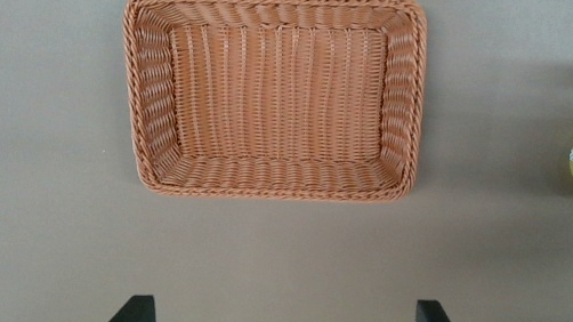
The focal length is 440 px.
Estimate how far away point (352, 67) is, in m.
0.571
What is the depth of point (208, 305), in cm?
66.5
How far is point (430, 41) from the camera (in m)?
0.566
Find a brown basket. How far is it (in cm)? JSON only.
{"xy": [271, 94], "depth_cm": 58.0}
